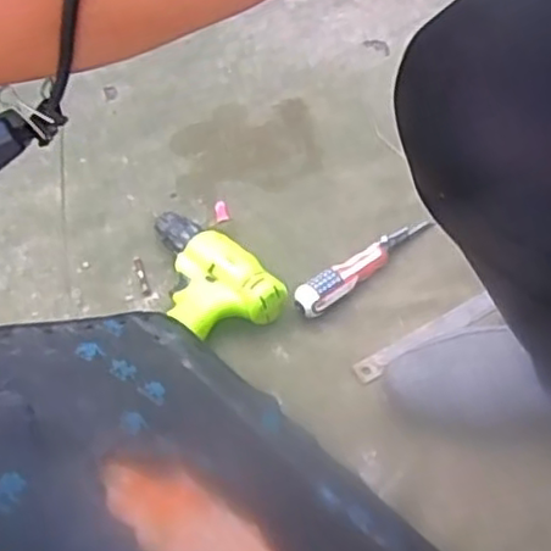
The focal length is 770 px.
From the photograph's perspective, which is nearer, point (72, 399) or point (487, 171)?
point (487, 171)

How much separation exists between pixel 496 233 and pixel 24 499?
11.39 inches

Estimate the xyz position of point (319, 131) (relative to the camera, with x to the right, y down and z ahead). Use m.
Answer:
(0.054, -0.175, 0.930)

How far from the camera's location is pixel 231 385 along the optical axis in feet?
2.21

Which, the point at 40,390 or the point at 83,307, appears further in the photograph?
the point at 83,307

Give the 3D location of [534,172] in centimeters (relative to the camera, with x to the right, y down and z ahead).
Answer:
(12.2, -4.8, 36.0)

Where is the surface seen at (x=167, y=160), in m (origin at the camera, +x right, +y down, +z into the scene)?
(-0.128, -0.137, 0.915)

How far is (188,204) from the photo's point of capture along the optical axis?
0.87 m

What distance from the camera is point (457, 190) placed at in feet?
1.27

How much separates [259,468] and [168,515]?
0.11 meters

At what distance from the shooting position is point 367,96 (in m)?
0.95

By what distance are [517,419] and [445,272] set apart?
186mm

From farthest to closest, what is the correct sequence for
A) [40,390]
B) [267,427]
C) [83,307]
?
[83,307]
[267,427]
[40,390]

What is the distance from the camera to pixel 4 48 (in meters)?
0.28

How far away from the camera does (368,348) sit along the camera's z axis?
75.5 centimetres

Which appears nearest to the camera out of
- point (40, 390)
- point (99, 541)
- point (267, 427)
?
point (99, 541)

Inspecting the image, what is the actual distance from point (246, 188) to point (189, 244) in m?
0.12

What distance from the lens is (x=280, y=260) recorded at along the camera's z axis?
2.683 ft

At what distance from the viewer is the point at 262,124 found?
94.4 cm

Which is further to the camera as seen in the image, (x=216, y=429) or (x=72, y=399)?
(x=216, y=429)

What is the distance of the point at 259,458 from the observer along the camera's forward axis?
23.18 inches

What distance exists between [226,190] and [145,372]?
32.3cm

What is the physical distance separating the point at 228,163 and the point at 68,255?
212mm
